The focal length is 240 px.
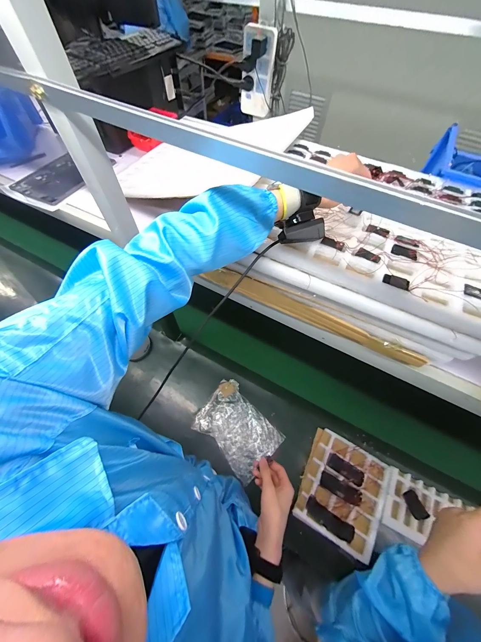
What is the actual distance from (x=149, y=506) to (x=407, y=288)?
0.416 m

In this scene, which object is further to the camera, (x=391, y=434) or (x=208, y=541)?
(x=391, y=434)

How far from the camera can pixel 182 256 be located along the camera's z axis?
1.050ft

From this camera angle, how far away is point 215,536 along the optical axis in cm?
34.5

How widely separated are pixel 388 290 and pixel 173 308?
32.1 cm

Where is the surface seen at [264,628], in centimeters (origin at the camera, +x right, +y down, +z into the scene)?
(3.5, 44.8, 34.7)

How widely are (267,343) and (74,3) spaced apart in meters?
1.247

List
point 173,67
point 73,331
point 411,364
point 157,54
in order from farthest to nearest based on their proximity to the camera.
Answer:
1. point 173,67
2. point 157,54
3. point 411,364
4. point 73,331

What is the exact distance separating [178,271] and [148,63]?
0.849 metres

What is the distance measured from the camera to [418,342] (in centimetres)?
38.3

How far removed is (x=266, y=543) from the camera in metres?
0.403

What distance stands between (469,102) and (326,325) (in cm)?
263.2

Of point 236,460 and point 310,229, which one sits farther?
point 236,460

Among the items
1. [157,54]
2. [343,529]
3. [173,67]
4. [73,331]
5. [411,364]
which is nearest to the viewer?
[73,331]

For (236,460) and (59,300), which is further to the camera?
(236,460)

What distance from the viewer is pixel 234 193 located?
1.038 ft

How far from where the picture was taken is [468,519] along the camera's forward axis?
31.9 cm

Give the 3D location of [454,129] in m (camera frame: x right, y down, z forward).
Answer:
(0.541, -0.486, 0.603)

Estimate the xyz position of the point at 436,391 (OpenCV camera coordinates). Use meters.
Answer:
(0.363, 0.131, 0.440)

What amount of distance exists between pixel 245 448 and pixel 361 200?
0.777 metres

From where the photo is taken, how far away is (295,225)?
370 millimetres

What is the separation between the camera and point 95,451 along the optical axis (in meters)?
0.211

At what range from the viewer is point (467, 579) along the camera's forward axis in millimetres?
292
